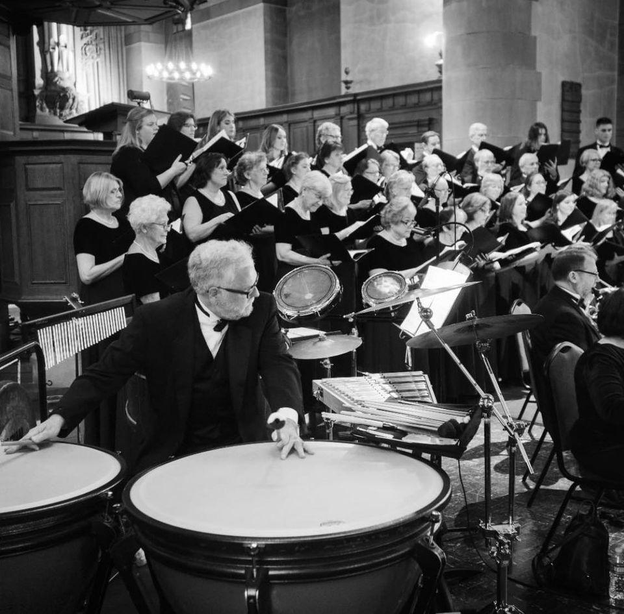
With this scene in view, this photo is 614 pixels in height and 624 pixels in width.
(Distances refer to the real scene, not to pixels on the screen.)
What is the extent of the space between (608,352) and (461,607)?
3.56 feet

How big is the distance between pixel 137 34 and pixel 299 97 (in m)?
4.63

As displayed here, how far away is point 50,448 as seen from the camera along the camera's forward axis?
7.50 ft

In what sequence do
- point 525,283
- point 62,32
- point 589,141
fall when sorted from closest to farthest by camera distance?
point 525,283
point 589,141
point 62,32

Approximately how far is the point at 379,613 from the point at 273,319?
52.0 inches

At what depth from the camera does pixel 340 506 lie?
5.88 ft

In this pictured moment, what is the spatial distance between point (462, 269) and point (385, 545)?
3403 mm

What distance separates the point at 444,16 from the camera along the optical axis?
10609mm

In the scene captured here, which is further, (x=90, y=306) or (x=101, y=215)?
(x=101, y=215)

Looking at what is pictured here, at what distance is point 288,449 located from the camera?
220 cm

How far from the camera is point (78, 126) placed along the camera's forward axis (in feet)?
35.1

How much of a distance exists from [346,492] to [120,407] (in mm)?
2002

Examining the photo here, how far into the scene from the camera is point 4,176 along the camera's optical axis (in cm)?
687

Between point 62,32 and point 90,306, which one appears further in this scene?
point 62,32

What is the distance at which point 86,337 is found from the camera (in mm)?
3309

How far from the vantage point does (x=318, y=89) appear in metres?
16.4

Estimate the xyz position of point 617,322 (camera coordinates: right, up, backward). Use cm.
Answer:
(118, -6, -300)

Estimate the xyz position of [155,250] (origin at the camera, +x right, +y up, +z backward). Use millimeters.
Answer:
(-802, 290, -3967)

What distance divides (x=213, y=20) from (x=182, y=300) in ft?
52.1

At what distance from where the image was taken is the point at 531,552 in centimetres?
326

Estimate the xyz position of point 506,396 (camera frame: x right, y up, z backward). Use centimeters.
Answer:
(151, -69, -604)

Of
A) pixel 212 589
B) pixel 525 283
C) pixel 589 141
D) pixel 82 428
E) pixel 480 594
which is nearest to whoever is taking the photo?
pixel 212 589

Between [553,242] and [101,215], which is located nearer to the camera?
[101,215]
